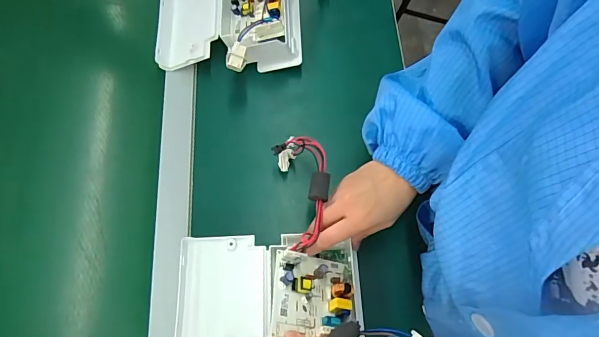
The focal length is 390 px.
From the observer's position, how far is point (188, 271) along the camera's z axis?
0.403 meters

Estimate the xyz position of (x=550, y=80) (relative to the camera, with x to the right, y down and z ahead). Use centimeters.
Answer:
(15.4, -5.4, 24.6)

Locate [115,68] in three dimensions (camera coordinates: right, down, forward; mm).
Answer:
(-697, -377, 1435)

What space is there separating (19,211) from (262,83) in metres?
1.030

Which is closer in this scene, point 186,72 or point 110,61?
point 186,72

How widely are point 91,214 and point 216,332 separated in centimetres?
22.9

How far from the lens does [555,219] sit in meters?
0.212

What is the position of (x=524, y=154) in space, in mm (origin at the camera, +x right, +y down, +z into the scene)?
(139, -9, 248)

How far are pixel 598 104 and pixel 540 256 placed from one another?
8.4 cm

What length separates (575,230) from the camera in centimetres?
19.7

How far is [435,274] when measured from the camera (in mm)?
391

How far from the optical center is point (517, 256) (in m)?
0.248

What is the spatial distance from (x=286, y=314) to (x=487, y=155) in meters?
0.231

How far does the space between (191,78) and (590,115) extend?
44.6 cm

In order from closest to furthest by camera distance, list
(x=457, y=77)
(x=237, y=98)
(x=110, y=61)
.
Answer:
(x=457, y=77)
(x=237, y=98)
(x=110, y=61)

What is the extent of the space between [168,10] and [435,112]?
15.80 inches

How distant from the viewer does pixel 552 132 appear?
0.748 ft

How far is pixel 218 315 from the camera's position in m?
0.392

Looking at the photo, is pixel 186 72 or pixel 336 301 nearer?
pixel 336 301

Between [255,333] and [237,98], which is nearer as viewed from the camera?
[255,333]

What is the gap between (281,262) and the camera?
40.6cm

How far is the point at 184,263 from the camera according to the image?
0.404m

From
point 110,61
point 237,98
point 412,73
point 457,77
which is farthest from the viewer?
point 110,61
